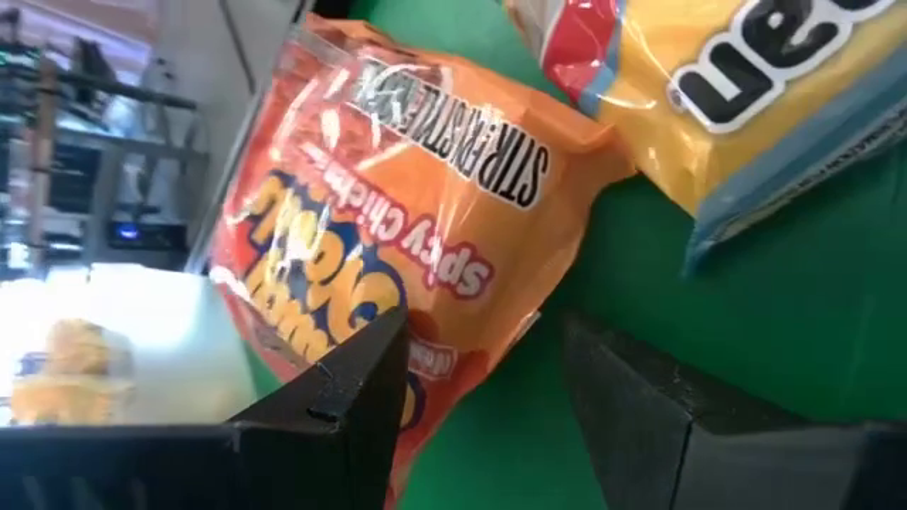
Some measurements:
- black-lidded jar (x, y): no black-lidded jar in view
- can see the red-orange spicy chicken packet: Y
